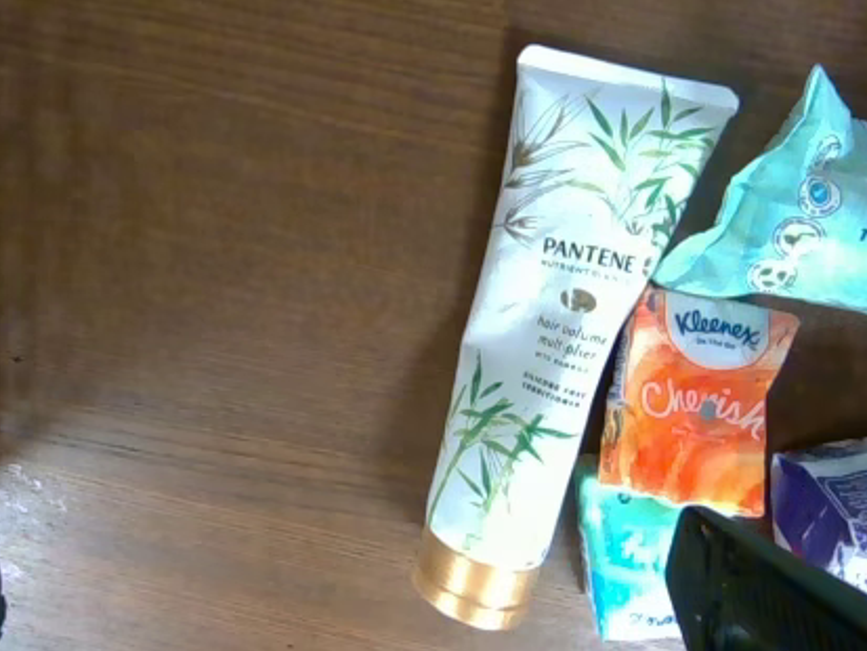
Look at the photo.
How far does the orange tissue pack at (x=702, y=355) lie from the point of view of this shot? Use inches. 9.4 inches
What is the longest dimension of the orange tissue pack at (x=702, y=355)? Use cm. 7.2 centimeters
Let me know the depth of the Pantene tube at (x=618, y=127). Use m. 0.234 meters
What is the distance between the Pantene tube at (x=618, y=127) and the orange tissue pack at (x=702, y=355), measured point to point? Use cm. 8.6 centimeters
